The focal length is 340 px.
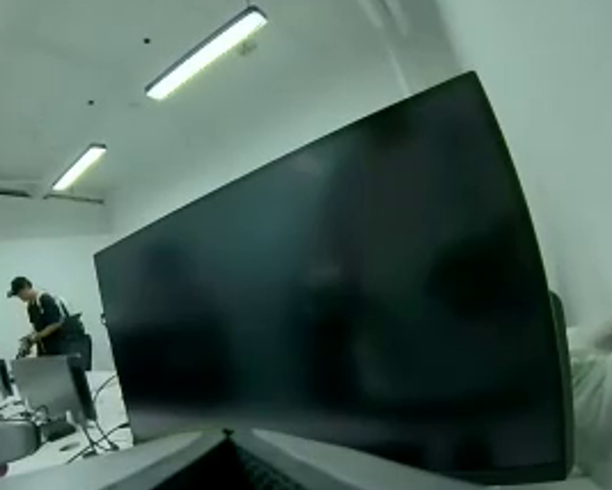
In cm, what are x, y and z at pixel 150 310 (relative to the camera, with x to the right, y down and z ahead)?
(-21.9, 9.4, 45.3)

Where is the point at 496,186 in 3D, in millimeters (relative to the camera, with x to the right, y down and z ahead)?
(152, -46, 267)

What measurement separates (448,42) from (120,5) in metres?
2.554

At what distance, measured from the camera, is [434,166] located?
28.8 centimetres

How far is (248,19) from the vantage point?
2.011 metres

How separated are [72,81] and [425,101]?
11.251 feet

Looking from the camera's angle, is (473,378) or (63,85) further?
(63,85)

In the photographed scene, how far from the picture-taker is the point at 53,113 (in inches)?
110.40

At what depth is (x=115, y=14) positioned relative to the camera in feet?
6.832

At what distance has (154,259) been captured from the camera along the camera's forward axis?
443mm

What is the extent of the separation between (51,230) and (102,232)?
29.24 inches

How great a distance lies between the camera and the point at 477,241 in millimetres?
275

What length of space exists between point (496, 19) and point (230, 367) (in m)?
1.330

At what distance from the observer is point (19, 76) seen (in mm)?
2202

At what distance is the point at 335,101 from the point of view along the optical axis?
3168 mm

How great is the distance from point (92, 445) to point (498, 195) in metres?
0.976

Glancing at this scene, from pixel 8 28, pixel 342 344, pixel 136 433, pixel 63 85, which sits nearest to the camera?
pixel 342 344

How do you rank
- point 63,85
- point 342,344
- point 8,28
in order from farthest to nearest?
1. point 63,85
2. point 8,28
3. point 342,344

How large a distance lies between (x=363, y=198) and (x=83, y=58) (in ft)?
10.426

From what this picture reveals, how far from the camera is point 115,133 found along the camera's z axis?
347.1 cm

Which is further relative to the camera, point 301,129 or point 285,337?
point 301,129

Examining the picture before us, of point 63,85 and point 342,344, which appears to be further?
point 63,85

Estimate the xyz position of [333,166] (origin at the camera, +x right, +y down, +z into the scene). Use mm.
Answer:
(27, -74, 327)
